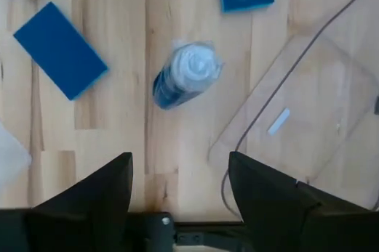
* **planar end effector move to the bottle @ 186,74:** right: 0.5cm / up: 3.4cm
* **the bottle @ 186,74 ahead of fingertips along the gripper's axis:** 5.2cm
